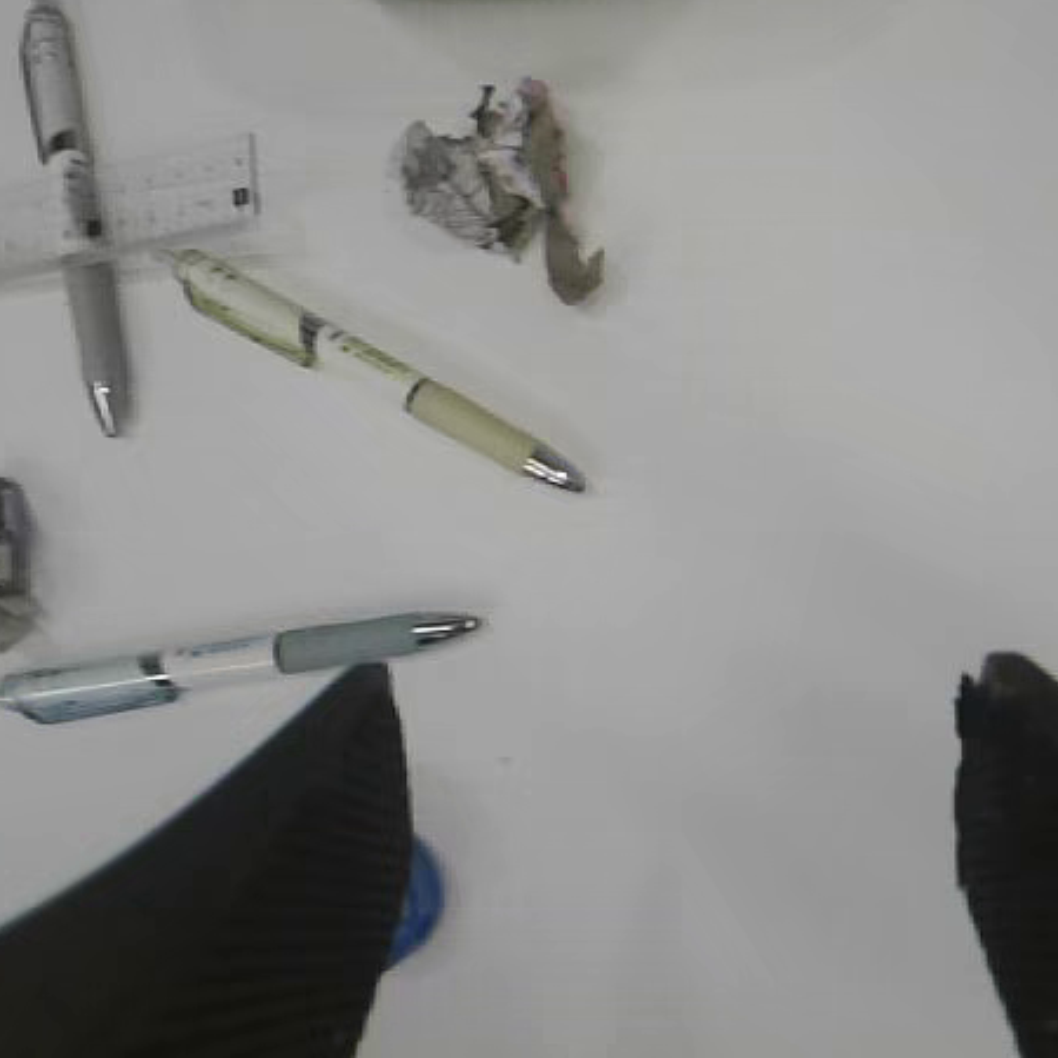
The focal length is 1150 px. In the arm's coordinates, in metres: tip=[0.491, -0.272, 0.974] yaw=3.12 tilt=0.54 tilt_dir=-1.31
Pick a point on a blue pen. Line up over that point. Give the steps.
Blue pen: pixel (224, 657)
Spot straight below the gripper: (779, 608)
Error right in the picture ≈ -0.152 m
Error up in the picture ≈ -0.012 m
Picture right, in the arm's axes = (cos(yaw), sin(yaw)) = (cos(3.12), sin(3.12)) = (-1.000, 0.022)
Picture up, in the arm's axes = (-sin(yaw), cos(yaw)) = (-0.022, -1.000)
Move = error right × picture right + error up × picture up = -0.152 × (-1.000, 0.022) + (-0.012) × (-0.022, -1.000) = (0.152, 0.009) m
Goal = tip + move = (0.491, -0.272) + (0.152, 0.009) = (0.643, -0.263) m
Distance to move = √(0.152² + 0.009²) = 0.152 m
Lined up already (within 0.02 m)? 0.152 ≥ 0.02, so no
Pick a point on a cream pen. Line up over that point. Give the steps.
Cream pen: pixel (379, 367)
Spot straight below the gripper: (779, 608)
Error right in the picture ≈ -0.111 m
Error up in the picture ≈ 0.068 m
Picture right, in the arm's axes = (cos(yaw), sin(yaw)) = (cos(3.12), sin(3.12)) = (-1.000, 0.022)
Picture up, in the arm's axes = (-sin(yaw), cos(yaw)) = (-0.022, -1.000)
Move = error right × picture right + error up × picture up = -0.111 × (-1.000, 0.022) + 0.068 × (-0.022, -1.000) = (0.110, -0.070) m
Goal = tip + move = (0.491, -0.272) + (0.110, -0.070) = (0.601, -0.342) m
Distance to move = √(0.110² + (-0.070)²) = 0.130 m
Lined up already (within 0.02 m)? 0.130 ≥ 0.02, so no
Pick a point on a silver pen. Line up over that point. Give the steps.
Silver pen: pixel (83, 212)
Spot straight below the gripper: (779, 608)
Error right in the picture ≈ -0.204 m
Error up in the picture ≈ 0.117 m
Picture right, in the arm's axes = (cos(yaw), sin(yaw)) = (cos(3.12), sin(3.12)) = (-1.000, 0.022)
Picture up, in the arm's axes = (-sin(yaw), cos(yaw)) = (-0.022, -1.000)
Move = error right × picture right + error up × picture up = -0.204 × (-1.000, 0.022) + 0.117 × (-0.022, -1.000) = (0.201, -0.121) m
Goal = tip + move = (0.491, -0.272) + (0.201, -0.121) = (0.692, -0.393) m
Distance to move = √(0.201² + (-0.121)²) = 0.235 m
Lined up already (within 0.02 m)? 0.235 ≥ 0.02, so no
